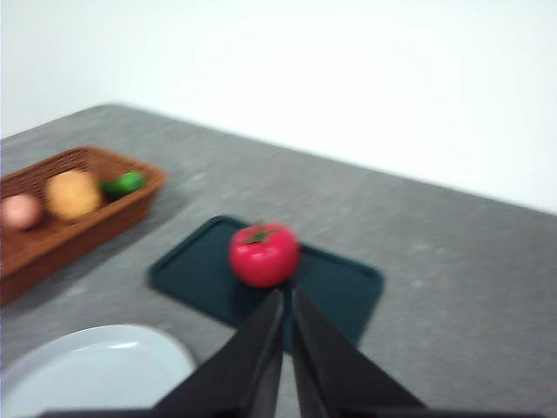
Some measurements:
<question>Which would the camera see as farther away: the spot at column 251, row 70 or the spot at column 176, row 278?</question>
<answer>The spot at column 251, row 70</answer>
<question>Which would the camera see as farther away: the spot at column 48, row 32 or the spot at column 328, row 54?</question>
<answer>The spot at column 48, row 32</answer>
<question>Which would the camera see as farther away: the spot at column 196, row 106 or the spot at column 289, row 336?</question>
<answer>The spot at column 196, row 106</answer>
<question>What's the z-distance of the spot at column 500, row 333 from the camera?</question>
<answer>About 43.7 cm</answer>
